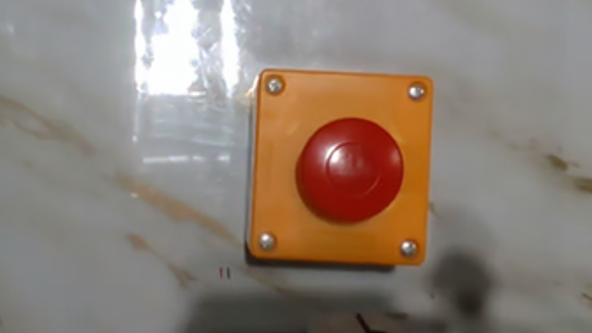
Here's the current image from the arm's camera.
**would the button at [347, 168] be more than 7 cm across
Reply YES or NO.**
NO

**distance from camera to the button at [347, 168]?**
In this image, the depth of the button at [347, 168] is roughly 12.2 in.

